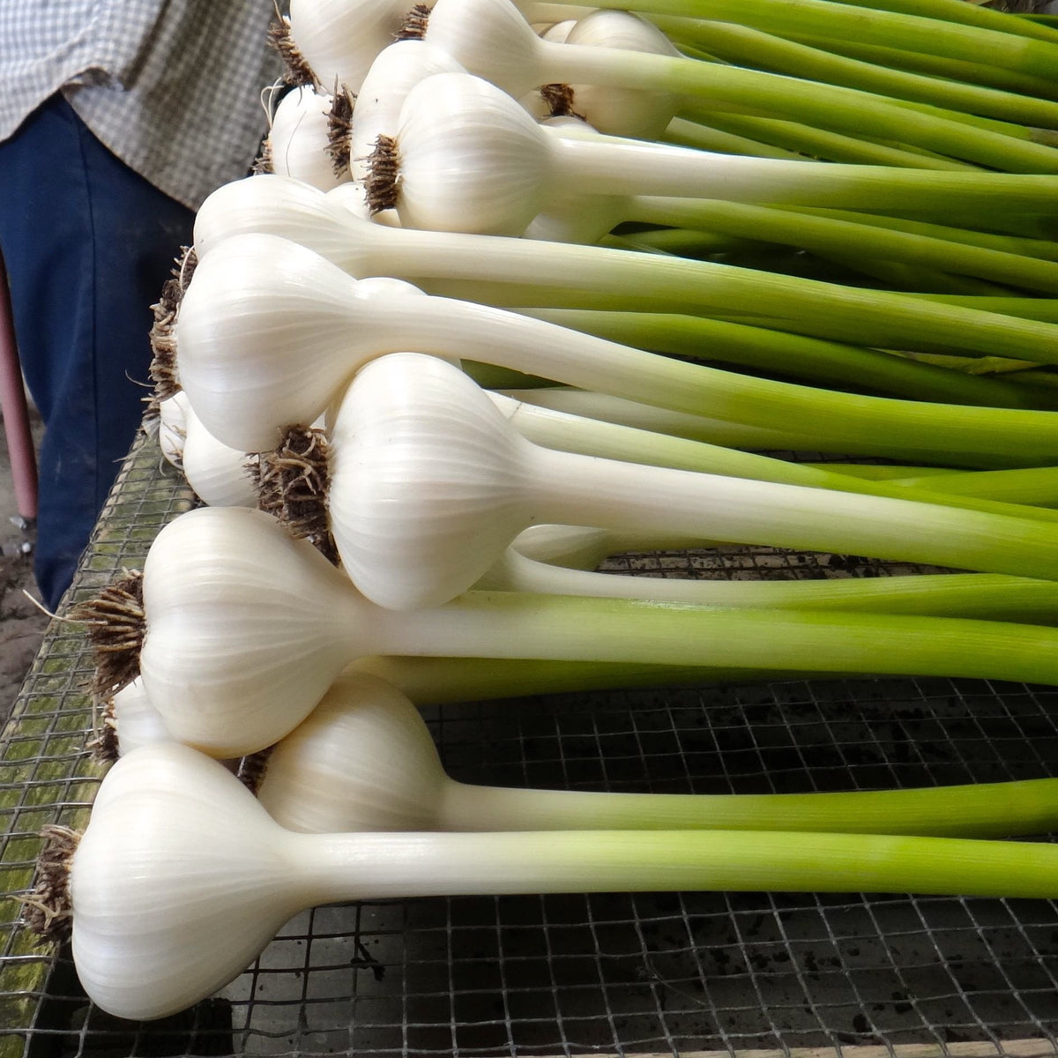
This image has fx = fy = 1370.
The garlic stem at (693, 428) is roughly 1.5 cm across.
The distance from the garlic stem at (693, 428) to the fresh garlic at (429, 688) is 10.9 cm.
